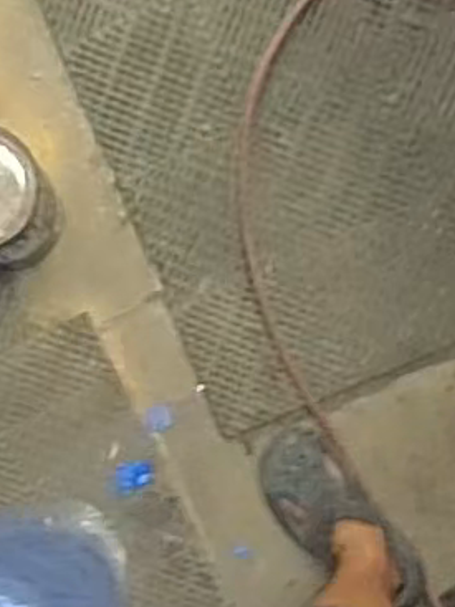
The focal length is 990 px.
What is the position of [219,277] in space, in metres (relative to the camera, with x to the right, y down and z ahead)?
(-0.012, -0.036, 1.428)

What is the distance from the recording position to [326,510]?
137.7 cm

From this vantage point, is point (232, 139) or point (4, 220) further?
point (232, 139)

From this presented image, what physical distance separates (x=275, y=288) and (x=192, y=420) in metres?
0.225

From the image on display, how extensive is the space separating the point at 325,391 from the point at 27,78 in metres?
0.624

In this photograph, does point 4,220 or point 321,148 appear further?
point 321,148

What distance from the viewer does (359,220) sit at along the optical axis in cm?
141.1

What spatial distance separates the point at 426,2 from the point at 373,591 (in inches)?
31.21

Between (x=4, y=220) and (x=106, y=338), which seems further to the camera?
(x=106, y=338)

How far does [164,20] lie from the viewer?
1.442 m

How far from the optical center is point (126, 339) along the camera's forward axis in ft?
4.781

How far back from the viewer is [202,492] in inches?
56.08

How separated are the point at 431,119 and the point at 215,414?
19.96 inches

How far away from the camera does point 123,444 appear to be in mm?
1434

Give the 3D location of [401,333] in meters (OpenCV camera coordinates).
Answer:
(0.246, 0.043, 1.403)

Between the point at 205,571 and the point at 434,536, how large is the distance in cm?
33.7

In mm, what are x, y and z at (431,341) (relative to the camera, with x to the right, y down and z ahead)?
(288, 54, 1400)

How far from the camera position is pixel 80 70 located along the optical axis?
4.833 feet

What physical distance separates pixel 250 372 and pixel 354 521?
25.9cm

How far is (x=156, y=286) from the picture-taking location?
1.456 metres

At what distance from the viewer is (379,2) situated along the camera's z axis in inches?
55.48
